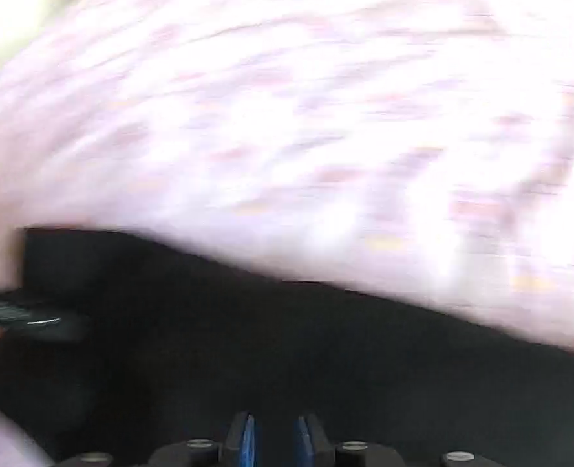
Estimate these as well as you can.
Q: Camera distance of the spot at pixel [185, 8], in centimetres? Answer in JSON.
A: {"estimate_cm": 45.0}
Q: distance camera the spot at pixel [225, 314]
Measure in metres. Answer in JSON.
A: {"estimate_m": 0.232}
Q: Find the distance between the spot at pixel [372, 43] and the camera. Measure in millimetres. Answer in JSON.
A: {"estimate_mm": 348}
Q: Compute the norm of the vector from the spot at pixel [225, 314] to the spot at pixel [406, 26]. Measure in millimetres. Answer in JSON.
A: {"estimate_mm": 272}
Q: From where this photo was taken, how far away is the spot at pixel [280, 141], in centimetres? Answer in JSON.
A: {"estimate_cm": 29.9}
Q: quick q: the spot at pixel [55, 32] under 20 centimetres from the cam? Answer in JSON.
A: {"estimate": false}
